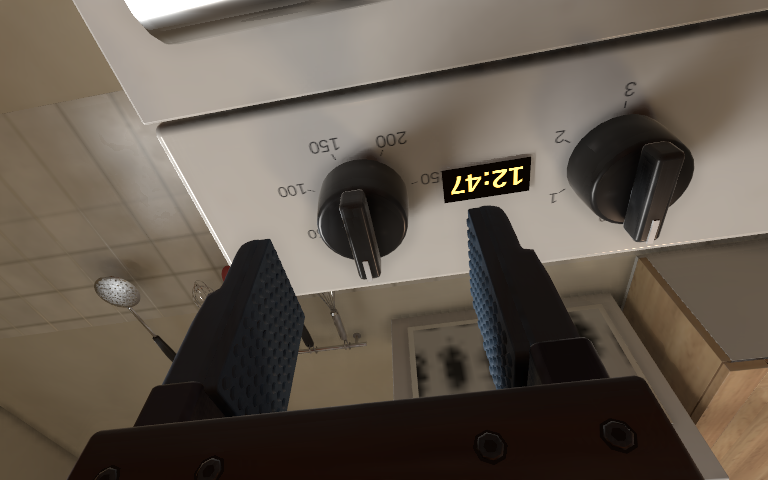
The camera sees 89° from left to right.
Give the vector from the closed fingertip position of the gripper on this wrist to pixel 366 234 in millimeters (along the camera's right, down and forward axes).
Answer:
(-4, -11, 9)

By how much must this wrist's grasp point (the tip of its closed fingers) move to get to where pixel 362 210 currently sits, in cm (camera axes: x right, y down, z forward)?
(-0.5, -2.0, 0.3)

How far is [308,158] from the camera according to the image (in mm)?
158

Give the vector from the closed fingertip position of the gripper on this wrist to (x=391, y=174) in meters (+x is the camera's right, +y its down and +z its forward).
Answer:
(0.005, -0.035, 0.024)

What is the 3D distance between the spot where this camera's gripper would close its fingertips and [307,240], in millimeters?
63

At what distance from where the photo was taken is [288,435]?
0.063 meters

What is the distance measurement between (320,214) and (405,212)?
0.032 m

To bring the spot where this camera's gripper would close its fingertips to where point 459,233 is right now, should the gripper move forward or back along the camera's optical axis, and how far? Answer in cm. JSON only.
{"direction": "forward", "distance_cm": 5.1}

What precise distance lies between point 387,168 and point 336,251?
0.129 ft

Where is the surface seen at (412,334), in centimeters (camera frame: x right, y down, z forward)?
(7.7, 25.4, 105.2)

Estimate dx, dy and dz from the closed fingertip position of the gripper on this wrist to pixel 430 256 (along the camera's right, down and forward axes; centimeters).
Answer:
(2.5, -0.1, 5.9)

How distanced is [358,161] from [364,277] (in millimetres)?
46

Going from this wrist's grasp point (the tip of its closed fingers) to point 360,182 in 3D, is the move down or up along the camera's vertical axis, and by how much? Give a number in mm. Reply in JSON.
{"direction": "up", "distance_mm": 31}

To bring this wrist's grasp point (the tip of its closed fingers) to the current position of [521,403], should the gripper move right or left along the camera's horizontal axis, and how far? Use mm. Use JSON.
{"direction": "right", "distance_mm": 24}

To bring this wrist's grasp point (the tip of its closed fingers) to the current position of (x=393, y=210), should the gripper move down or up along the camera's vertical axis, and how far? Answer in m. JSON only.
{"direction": "up", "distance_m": 0.020}

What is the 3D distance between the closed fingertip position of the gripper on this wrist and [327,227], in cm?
3.2

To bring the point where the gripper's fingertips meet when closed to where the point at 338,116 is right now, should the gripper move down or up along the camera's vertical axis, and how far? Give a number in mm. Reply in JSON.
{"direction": "up", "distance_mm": 56}

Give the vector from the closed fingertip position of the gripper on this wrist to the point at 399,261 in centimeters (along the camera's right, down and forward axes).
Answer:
(1.0, 0.1, 6.1)

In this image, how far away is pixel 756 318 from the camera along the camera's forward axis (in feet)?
2.581

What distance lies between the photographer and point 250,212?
0.173 meters
